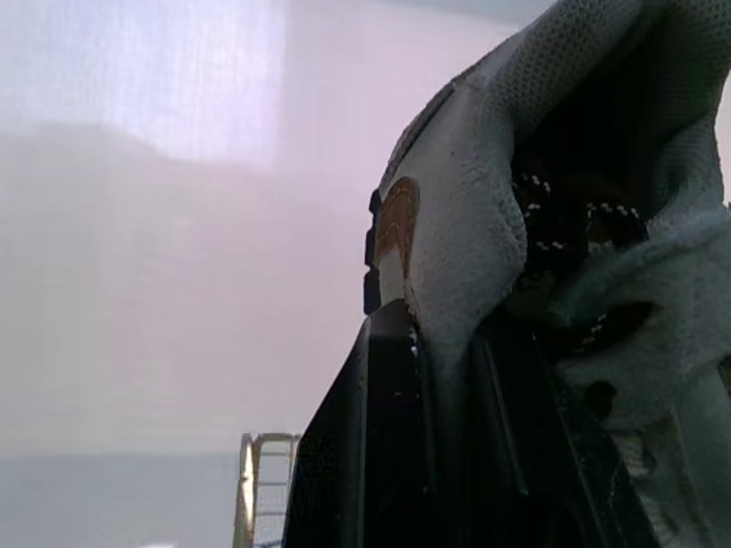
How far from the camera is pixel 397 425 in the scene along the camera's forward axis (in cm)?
6.3

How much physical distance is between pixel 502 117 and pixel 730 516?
0.229 feet

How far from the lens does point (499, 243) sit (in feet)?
0.237

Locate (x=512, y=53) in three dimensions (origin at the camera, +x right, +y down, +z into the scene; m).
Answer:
(0.021, -0.031, 0.080)

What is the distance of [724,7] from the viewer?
0.078m

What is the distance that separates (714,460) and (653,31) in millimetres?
64

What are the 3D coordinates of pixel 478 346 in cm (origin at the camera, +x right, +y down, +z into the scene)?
(1.5, 0.9, 7.4)

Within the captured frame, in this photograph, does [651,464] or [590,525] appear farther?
[651,464]

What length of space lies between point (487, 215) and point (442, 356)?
0.063ft

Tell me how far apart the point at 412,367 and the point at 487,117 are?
1.43 inches

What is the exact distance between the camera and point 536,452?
0.062 metres

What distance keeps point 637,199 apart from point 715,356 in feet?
0.092

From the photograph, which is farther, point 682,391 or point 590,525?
point 682,391

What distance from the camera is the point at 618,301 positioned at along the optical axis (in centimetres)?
8.3

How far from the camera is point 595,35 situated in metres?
0.076

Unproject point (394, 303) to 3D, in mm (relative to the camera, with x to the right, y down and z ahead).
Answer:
(4, 4, 85)

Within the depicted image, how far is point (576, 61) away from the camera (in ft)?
0.255

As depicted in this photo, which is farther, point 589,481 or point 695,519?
point 695,519

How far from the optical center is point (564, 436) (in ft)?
0.210

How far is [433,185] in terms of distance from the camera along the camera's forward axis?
0.083 meters
